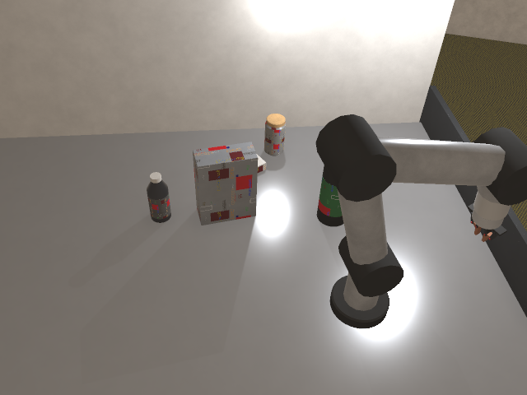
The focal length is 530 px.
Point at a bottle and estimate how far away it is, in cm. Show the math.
Location: (158, 198)
Opposite edges: (148, 198), (168, 196)
Apparent size = sqrt((168 - 148)^2 + (198 - 196)^2) = 20 px
Physical size ≈ 5.3 cm
Depth = focal length * physical size / apparent size = 530 * 5.3 / 20 = 140.4 cm
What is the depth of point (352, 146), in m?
0.919
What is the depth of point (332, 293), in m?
1.316
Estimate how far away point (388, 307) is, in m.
1.293
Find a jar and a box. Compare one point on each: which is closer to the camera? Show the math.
Jar: at (274, 134), depth ≈ 167.6 cm
Box: at (226, 183), depth ≈ 142.2 cm
Comparison: 142.2 < 167.6
Answer: box
